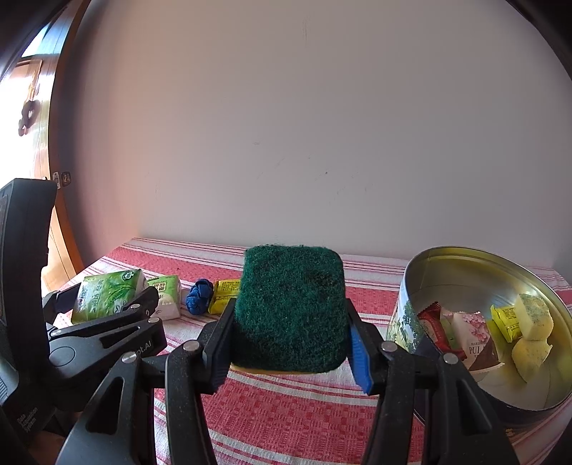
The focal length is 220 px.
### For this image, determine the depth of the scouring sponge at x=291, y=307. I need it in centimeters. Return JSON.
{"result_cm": 9.9}

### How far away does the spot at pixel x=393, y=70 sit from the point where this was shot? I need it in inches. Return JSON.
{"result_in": 9.2}

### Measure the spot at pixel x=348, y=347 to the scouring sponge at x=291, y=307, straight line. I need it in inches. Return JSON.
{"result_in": 1.3}

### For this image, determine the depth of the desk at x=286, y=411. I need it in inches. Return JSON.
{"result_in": 5.4}

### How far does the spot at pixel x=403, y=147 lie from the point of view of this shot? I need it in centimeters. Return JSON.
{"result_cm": 28.8}

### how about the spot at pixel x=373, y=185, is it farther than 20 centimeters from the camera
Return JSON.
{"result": true}

